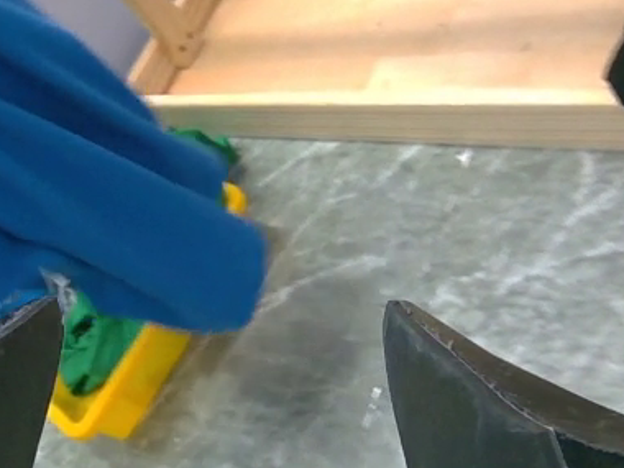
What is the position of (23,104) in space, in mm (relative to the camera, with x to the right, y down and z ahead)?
(-152, -68, 325)

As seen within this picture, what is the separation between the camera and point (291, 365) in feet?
1.680

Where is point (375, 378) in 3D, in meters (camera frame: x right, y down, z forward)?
(0.045, 0.105, 0.477)

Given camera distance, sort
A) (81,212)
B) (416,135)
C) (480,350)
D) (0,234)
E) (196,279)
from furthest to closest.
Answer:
1. (416,135)
2. (196,279)
3. (81,212)
4. (0,234)
5. (480,350)

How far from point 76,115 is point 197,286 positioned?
12.3cm

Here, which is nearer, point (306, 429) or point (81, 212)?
point (81, 212)

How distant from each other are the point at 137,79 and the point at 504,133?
43.3 centimetres

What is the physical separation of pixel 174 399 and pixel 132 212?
0.809 feet

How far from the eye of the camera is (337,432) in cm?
46.7

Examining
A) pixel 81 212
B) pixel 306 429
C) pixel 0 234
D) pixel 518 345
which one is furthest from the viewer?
pixel 306 429

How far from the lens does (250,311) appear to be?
42.3 centimetres

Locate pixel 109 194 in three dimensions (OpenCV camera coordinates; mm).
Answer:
(-110, -21, 339)

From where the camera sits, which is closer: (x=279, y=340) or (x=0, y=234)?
(x=0, y=234)

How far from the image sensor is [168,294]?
1.236ft

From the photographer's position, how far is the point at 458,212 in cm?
52.2

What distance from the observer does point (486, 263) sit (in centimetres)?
48.8

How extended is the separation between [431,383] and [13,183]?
0.256 m

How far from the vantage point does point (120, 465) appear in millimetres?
530

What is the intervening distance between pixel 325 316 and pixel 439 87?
232mm

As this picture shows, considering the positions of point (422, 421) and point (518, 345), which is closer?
point (422, 421)

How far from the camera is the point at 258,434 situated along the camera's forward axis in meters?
0.493

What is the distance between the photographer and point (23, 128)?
0.304 meters

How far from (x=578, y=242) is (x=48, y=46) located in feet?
1.202
